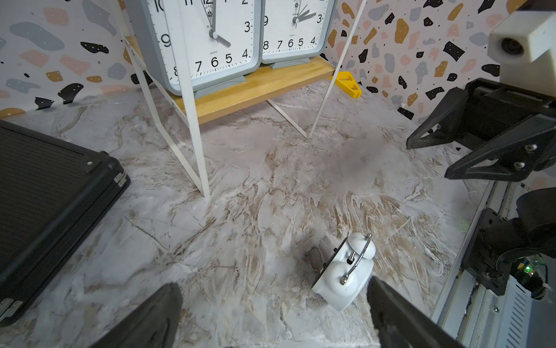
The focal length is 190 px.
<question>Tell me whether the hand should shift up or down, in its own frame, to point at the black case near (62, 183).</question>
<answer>down</answer>
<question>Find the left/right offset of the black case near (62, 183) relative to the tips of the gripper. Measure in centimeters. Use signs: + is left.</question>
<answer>28.0</answer>
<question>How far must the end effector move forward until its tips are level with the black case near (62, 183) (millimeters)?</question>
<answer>166</answer>
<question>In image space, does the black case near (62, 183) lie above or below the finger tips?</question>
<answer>above</answer>
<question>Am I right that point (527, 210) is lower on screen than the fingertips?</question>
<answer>no</answer>
